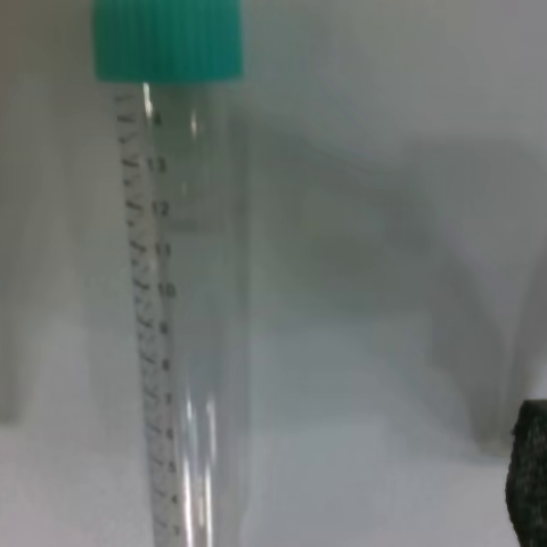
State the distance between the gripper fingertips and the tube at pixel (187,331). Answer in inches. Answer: My estimate: 0.9 inches.
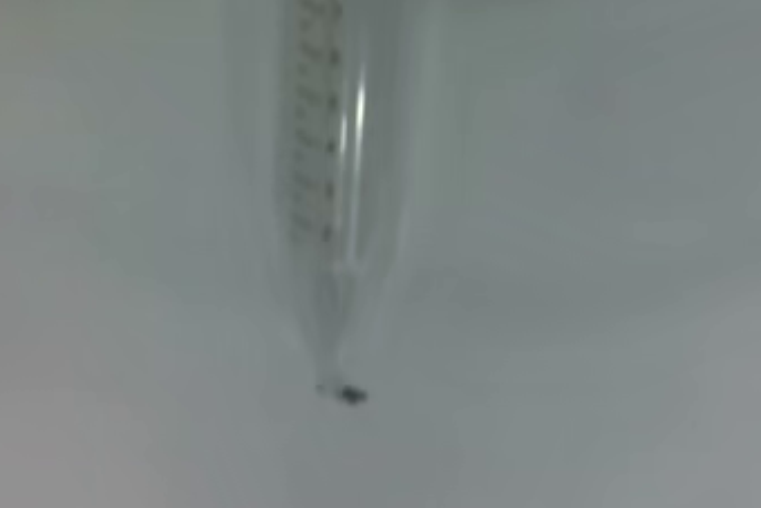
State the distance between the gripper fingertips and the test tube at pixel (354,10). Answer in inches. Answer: My estimate: 3.6 inches.
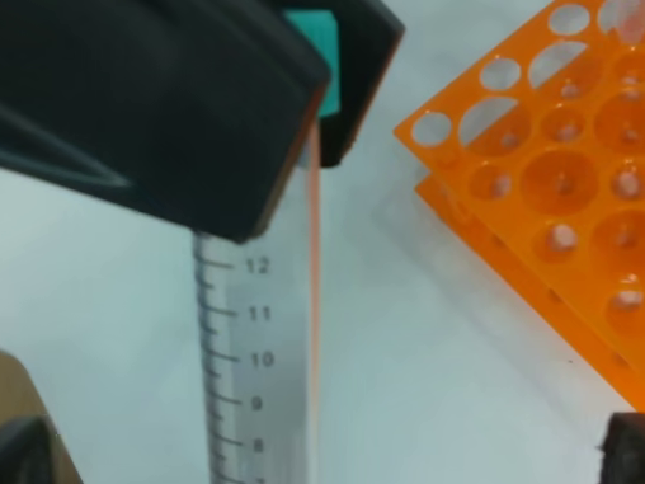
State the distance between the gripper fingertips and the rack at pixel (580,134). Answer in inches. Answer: My estimate: 8.8 inches.
